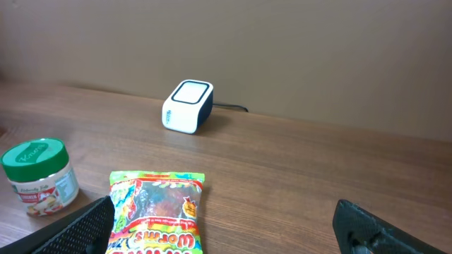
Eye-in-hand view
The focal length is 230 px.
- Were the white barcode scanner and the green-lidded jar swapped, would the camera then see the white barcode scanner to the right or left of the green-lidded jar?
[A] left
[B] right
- A
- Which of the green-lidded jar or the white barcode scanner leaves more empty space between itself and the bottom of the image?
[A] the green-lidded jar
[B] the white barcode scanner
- B
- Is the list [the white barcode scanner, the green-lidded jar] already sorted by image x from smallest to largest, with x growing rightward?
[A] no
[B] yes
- A
